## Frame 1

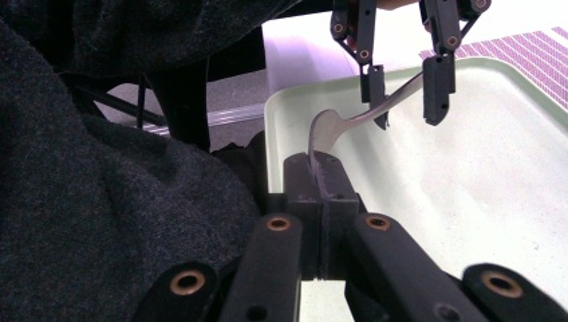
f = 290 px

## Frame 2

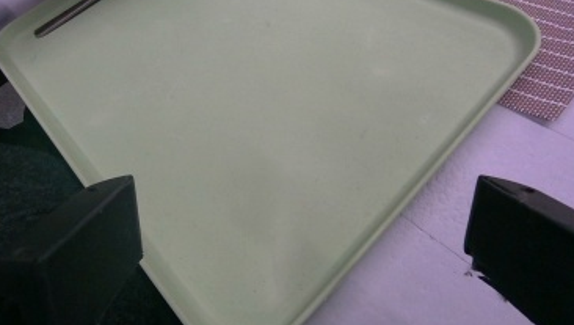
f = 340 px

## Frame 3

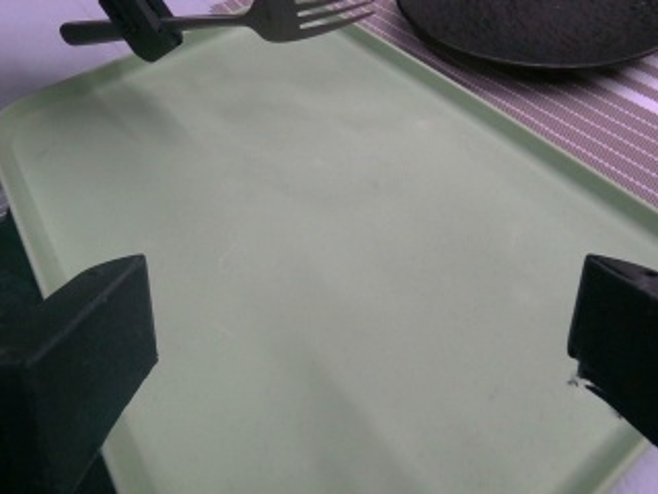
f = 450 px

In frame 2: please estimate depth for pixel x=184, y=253 It's roughly 18.3 centimeters from the lens.
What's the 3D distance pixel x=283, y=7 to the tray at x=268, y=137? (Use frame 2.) Just about 12.6 centimeters.
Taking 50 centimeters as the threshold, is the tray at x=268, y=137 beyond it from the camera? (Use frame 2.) Nope.
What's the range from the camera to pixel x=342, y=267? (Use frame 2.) Close to 16.3 centimeters.
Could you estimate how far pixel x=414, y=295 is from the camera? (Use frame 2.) It's about 15.9 centimeters away.
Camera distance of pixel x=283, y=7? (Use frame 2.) I'd say 27.6 centimeters.
